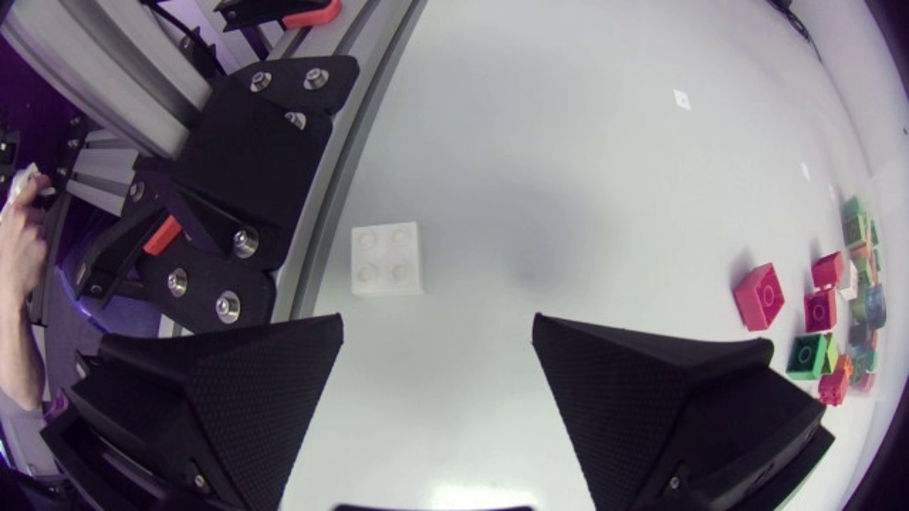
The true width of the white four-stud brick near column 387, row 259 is 1.3 inches.
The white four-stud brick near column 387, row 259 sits 5.7 inches from the camera.
